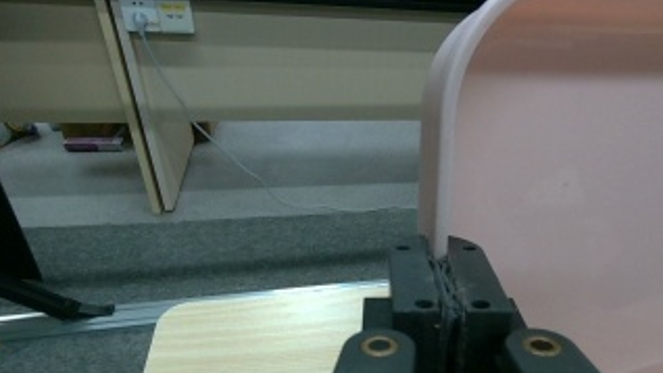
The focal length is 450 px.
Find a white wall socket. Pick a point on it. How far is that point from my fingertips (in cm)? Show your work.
Where the fingertips would meet: pixel (434, 272), depth ≈ 11.4 cm
White wall socket: pixel (159, 13), depth ≈ 118.5 cm
Forward = object depth − fingertip depth = 118.5 − 11.4 = 107.1 cm
Right of the fingertips ≈ -63.4 cm
Down from the fingertips ≈ -61.2 cm
Straight-line distance = √(forward² + right² + down²) = √(107.1² + (-63.4)² + (-61.2)²) = 138.7 cm
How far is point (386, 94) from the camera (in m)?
1.463
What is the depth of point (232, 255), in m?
1.412
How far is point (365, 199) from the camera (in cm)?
174.6
